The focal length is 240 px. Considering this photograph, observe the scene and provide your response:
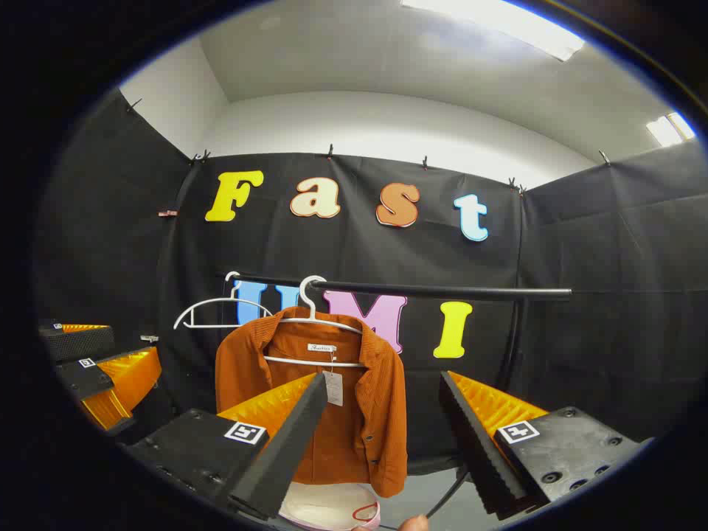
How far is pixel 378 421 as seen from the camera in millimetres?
392

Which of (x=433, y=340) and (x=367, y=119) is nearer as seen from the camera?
(x=433, y=340)

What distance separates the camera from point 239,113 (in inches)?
54.82

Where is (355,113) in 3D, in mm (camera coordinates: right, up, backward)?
(-36, 1340, -1489)

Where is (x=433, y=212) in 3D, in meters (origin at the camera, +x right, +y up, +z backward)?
(0.382, 0.300, -1.084)

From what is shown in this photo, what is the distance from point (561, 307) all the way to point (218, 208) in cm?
172.3

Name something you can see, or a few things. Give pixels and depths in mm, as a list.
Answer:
- jacket (338, 433): 399 mm
- black rail (424, 290): 311 mm

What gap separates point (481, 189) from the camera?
1.145 m

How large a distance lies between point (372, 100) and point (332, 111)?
388 millimetres

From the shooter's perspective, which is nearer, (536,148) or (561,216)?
(561,216)

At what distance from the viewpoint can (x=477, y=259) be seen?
3.385 feet

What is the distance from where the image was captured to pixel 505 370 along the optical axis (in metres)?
0.916

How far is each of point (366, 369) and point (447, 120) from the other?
2059 millimetres

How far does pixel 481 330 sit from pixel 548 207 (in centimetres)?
86.1

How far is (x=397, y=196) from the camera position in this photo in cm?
109.9

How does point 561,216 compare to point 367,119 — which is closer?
point 561,216

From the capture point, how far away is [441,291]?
0.296m

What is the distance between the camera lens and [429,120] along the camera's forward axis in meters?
1.495
